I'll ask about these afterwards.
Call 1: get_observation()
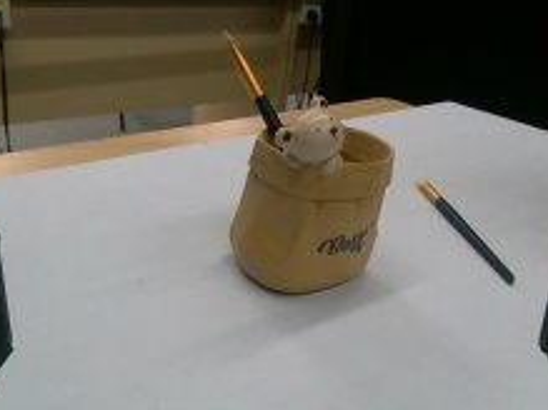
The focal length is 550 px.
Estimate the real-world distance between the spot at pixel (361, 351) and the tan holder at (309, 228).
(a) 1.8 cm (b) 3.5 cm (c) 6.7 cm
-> (c) 6.7 cm
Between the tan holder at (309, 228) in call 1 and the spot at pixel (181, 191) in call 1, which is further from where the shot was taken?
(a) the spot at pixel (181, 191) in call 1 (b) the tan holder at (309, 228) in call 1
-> (a) the spot at pixel (181, 191) in call 1
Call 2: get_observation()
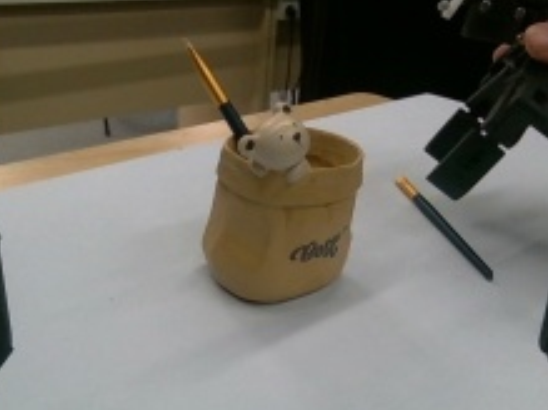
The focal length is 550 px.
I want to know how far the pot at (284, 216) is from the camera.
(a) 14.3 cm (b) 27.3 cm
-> (b) 27.3 cm
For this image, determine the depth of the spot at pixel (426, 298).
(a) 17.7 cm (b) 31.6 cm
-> (b) 31.6 cm
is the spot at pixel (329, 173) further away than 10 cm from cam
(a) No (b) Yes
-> (b) Yes
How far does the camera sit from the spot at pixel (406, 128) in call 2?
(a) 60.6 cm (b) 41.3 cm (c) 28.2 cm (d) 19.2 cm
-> (a) 60.6 cm
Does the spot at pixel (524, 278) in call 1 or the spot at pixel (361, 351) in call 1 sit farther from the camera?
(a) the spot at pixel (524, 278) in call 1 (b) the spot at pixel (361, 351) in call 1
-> (a) the spot at pixel (524, 278) in call 1
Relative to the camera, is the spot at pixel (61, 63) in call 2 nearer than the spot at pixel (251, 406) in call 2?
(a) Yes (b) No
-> (b) No
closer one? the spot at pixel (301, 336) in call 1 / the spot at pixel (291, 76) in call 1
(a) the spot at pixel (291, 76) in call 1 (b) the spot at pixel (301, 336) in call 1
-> (b) the spot at pixel (301, 336) in call 1
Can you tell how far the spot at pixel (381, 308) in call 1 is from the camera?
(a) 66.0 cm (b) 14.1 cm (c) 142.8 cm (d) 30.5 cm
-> (d) 30.5 cm
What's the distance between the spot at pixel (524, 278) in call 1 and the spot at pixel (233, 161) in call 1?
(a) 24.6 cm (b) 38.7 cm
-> (a) 24.6 cm
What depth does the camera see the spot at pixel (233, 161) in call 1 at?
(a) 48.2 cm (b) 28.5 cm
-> (a) 48.2 cm
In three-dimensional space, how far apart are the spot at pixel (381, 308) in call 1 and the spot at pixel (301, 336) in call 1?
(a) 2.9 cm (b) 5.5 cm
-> (b) 5.5 cm
